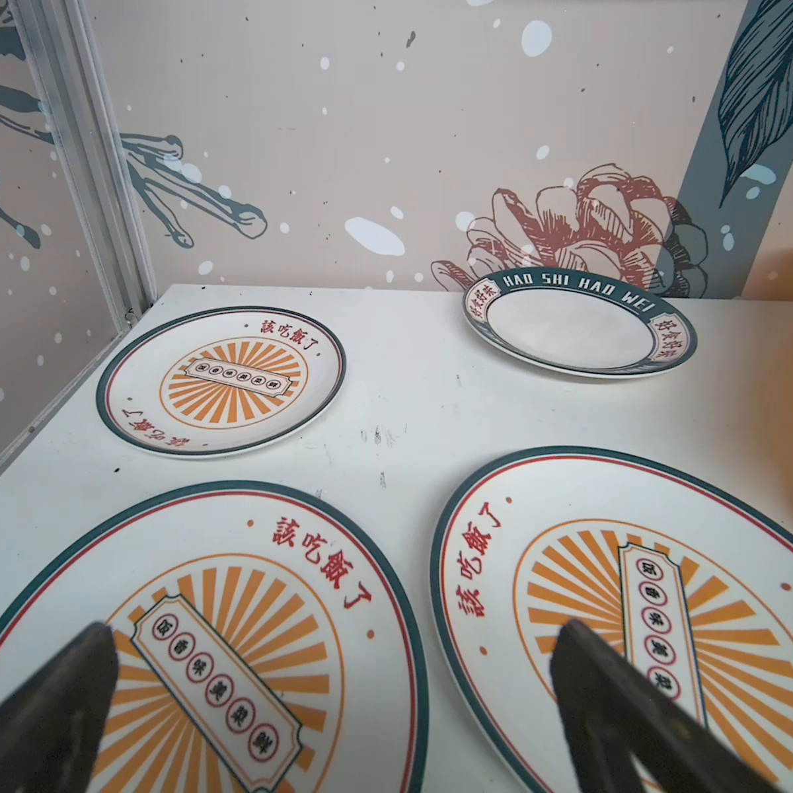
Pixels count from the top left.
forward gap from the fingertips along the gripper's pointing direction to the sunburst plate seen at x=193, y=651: 0.063 metres.
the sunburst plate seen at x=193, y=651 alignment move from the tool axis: Left by 0.058 metres; down by 0.094 metres.
